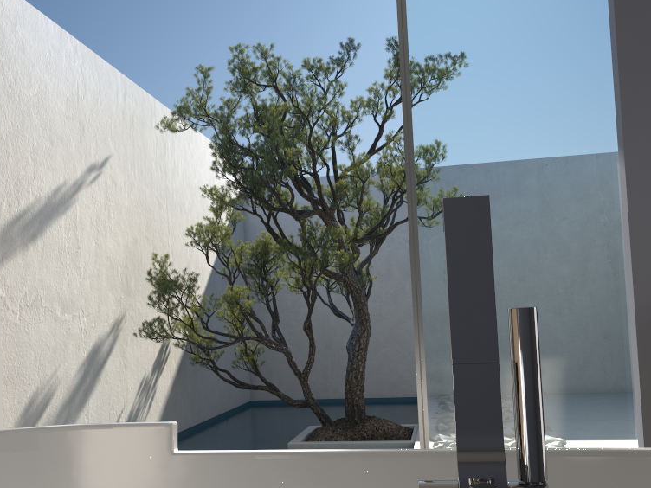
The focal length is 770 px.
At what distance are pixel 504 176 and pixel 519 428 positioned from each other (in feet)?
8.83

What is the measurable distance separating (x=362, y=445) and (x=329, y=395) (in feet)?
11.2

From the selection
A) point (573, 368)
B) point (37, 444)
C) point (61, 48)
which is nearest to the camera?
point (37, 444)

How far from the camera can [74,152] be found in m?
5.17

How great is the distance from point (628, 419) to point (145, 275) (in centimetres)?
411

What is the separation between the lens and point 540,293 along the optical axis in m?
3.39

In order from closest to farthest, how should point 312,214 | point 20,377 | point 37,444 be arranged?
point 37,444 → point 20,377 → point 312,214

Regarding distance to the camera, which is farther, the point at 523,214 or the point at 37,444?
the point at 523,214

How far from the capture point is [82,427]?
1.88 metres

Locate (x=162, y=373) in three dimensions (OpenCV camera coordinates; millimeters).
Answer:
(-1413, 1120, 6517)

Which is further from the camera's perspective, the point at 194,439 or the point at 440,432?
the point at 194,439

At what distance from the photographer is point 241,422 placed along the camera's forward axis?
7.73 m

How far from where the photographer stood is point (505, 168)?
346 centimetres

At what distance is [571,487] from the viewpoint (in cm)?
170

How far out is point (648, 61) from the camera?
3.30 metres

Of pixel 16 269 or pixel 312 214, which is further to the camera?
pixel 312 214

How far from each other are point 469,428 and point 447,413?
2.60 m

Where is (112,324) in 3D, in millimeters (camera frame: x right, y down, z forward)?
(-1580, 601, 5590)

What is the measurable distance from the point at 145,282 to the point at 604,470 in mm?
5063

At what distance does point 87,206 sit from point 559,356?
3.41 meters

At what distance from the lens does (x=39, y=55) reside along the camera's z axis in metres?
4.80

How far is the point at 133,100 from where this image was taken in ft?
20.7

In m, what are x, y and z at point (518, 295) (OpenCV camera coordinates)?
(0.84, 0.23, 3.40)
